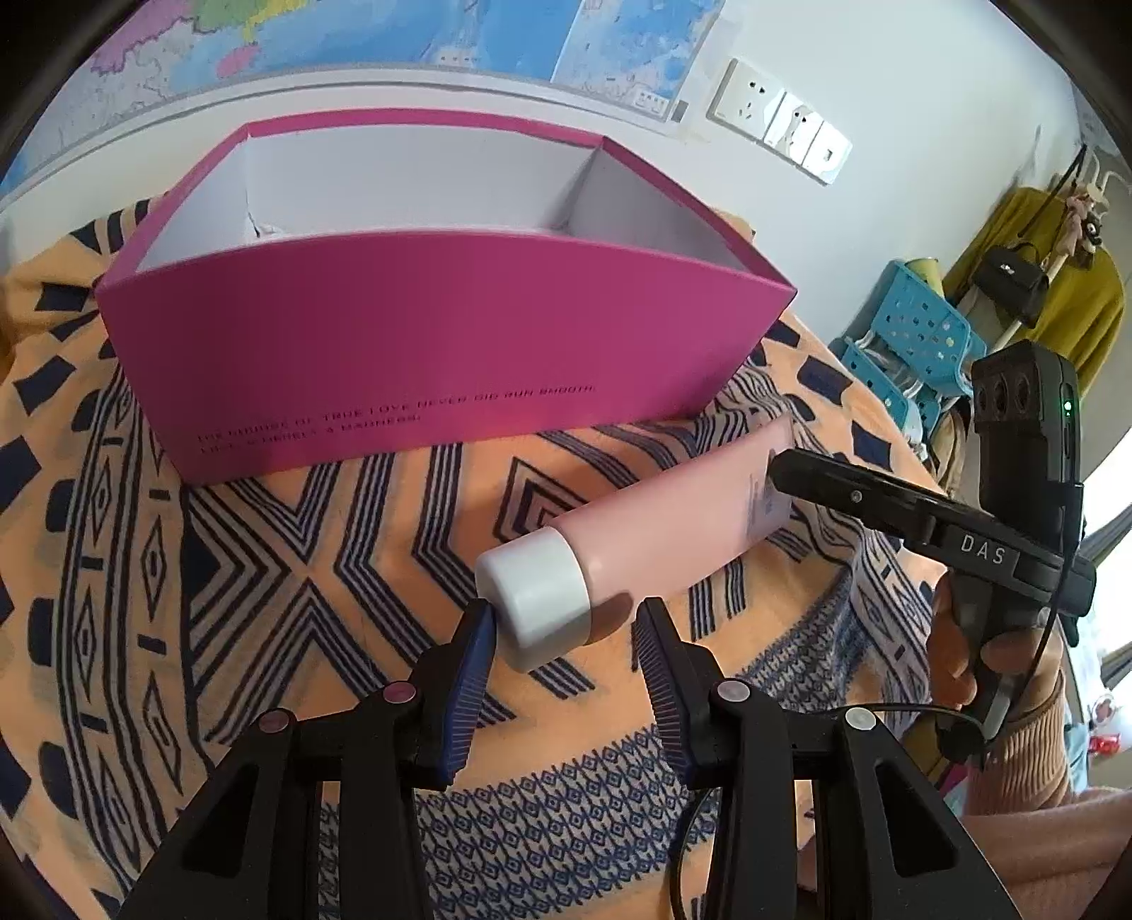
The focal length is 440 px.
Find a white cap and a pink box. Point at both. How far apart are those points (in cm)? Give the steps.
White cap: at (532, 579), depth ≈ 11.3 cm
Pink box: at (344, 285), depth ≈ 10.5 cm
Gap across the image ≈ 10.1 cm
Depth gap = 11.3 − 10.5 = 0.8 cm
Distance = √(gap across the image² + depth gap²) = √(10.1² + 0.8²) = 10.1 cm
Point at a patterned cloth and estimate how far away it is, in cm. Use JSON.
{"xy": [289, 560], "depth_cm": 14.0}
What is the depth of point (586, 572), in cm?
11.8
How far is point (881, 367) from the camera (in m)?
0.716
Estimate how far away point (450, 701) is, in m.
0.074
